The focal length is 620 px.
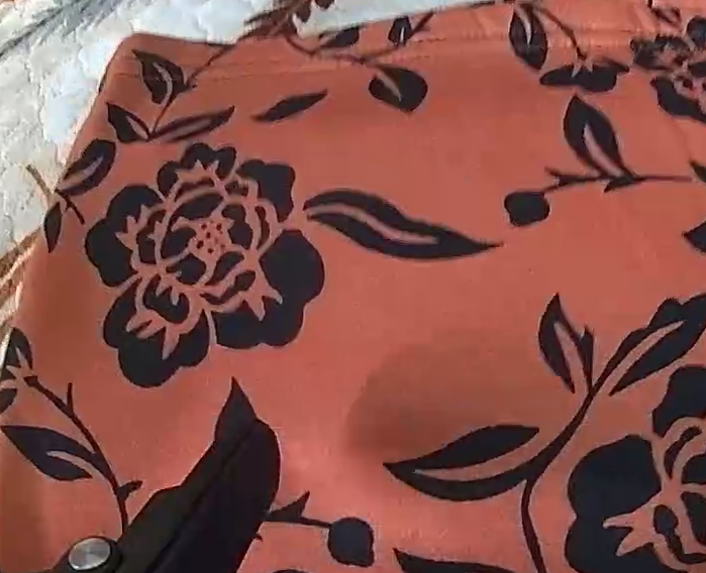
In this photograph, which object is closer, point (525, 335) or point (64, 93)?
point (525, 335)

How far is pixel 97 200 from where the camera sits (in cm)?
18.7

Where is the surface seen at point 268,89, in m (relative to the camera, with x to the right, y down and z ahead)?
(-0.031, -0.065, 0.201)

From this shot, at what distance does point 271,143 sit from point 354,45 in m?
0.049

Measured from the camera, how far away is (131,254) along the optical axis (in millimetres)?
176

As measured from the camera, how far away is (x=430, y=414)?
13.2 cm

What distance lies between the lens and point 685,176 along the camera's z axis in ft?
0.477

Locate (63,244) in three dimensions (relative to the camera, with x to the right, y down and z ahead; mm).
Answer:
(-92, -11, 179)

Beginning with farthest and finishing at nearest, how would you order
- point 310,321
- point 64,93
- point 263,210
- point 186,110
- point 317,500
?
point 64,93
point 186,110
point 263,210
point 310,321
point 317,500

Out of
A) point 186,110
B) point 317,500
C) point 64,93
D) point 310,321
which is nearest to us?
point 317,500

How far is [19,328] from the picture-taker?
0.164 meters

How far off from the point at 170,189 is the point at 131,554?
12.8 cm

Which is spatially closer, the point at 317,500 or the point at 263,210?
the point at 317,500

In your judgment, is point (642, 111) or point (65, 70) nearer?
point (642, 111)

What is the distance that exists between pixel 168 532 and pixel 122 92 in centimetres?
16.4

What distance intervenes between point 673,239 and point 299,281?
3.70 inches

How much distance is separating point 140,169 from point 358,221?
8.0cm

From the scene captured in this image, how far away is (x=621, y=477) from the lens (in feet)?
0.369

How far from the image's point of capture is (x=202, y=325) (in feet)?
0.523

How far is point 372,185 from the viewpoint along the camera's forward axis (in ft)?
0.543

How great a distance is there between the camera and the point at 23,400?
0.505 feet

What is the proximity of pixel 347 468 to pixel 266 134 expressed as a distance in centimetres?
10.5

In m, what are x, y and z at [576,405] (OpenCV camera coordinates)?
(0.046, 0.026, 0.123)
